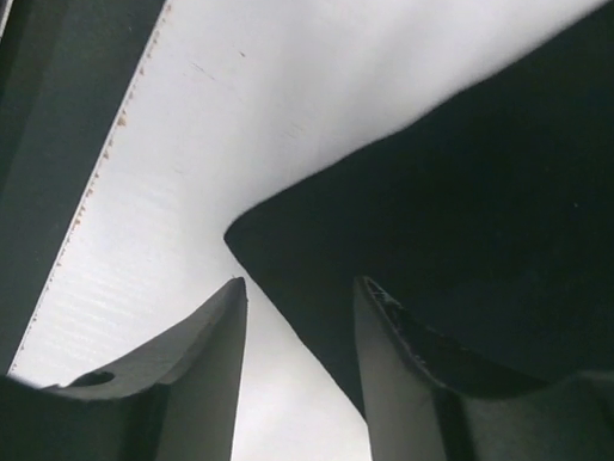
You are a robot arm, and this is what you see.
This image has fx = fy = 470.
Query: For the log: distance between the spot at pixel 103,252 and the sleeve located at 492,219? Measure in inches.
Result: About 5.2 inches, straight-line.
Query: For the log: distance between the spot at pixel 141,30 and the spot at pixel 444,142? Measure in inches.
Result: About 3.7 inches, straight-line.
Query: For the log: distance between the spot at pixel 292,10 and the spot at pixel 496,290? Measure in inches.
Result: About 4.9 inches, straight-line.
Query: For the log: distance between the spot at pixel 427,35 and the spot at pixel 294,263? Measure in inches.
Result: About 3.2 inches, straight-line.
